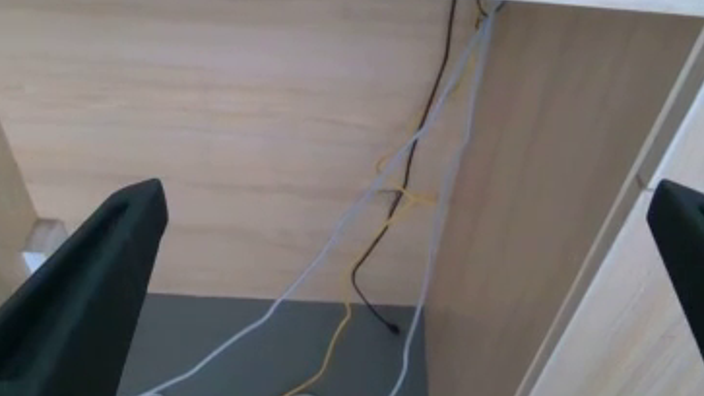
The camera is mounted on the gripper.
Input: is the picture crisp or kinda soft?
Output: kinda soft
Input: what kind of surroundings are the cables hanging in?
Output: they're hanging among light wood-look panels, with a dark grey area at the bottom.
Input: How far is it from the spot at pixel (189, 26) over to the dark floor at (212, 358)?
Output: approx 662 mm
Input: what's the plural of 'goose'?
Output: geese
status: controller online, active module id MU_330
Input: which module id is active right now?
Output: MU_330
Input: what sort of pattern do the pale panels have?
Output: wood grain
